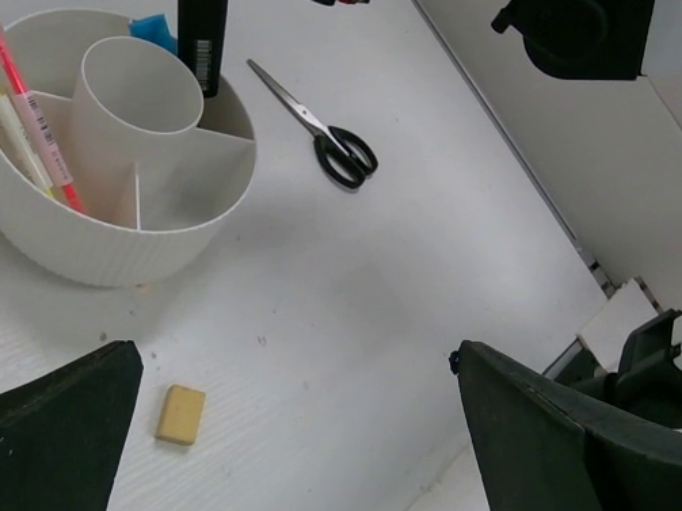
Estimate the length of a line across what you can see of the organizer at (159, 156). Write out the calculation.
Physical span: about 13.3 cm
Edges: (32, 258), (164, 51)
Span in pixels = sqrt((164 - 32)^2 + (258 - 51)^2) = 246 px
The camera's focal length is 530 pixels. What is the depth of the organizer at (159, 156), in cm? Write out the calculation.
Distance = focal length * physical span / span in pixels = 530 * 13.3 / 246 = 28.7 cm
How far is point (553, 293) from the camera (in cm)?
60.7
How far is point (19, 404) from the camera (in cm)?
9.7
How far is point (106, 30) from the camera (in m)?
0.309
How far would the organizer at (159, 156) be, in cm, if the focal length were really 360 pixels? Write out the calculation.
Distance = focal length * physical span / span in pixels = 360 * 13.3 / 246 = 19.5 cm
